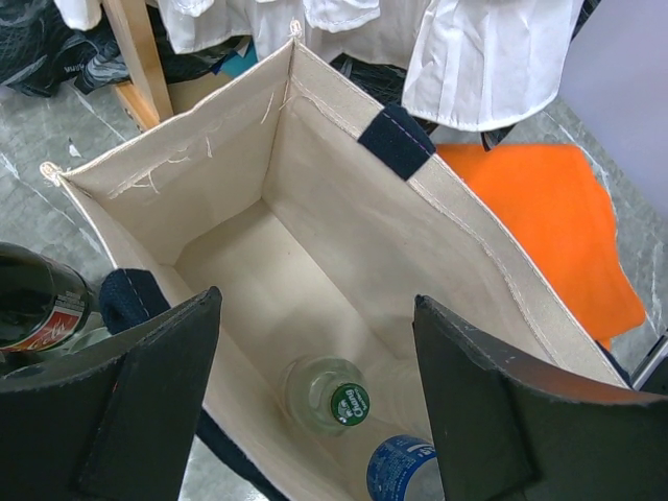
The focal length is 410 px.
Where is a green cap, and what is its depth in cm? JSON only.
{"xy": [351, 404], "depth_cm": 26.8}
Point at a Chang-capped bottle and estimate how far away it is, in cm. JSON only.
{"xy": [326, 396], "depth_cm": 27.8}
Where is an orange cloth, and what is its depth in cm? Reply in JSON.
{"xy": [541, 188], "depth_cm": 51.9}
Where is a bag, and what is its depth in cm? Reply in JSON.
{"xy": [282, 193], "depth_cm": 39.7}
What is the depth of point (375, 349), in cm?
44.9
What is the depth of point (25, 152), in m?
0.415
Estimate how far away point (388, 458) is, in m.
0.310
